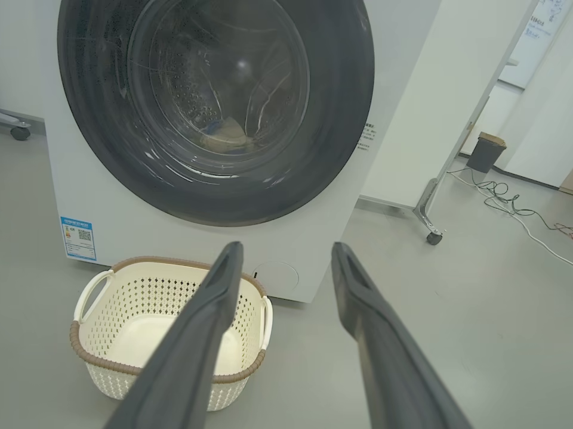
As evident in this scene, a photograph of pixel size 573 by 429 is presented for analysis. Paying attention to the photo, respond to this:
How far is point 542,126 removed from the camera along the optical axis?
3.111 m

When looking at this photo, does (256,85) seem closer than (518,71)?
Yes

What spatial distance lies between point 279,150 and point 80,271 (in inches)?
21.17

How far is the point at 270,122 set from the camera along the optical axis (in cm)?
52.5

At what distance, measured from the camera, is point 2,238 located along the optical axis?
2.243 feet

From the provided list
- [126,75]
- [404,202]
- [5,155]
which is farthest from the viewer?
[404,202]

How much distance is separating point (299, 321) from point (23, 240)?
70.3 centimetres

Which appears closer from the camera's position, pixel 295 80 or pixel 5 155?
pixel 295 80

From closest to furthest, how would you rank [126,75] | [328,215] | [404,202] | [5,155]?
[126,75], [328,215], [5,155], [404,202]

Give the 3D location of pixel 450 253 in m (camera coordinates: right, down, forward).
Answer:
(0.692, 0.166, 1.234)

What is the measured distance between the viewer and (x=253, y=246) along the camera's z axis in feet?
2.071

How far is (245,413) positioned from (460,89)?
1271 mm

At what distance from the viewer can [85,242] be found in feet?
2.052

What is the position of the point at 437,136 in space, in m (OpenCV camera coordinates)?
(0.629, -0.324, 1.207)

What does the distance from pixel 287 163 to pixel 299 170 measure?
0.027 metres

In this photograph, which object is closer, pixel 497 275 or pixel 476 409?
pixel 476 409

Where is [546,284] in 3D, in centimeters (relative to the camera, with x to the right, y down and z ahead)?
(112.2, 30.4, 123.4)

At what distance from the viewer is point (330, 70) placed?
439 millimetres

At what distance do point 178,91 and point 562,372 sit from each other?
120.6cm

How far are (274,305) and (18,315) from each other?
516mm

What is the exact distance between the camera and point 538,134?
124.55 inches

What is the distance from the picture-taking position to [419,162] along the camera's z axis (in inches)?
49.74

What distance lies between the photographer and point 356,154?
0.522m
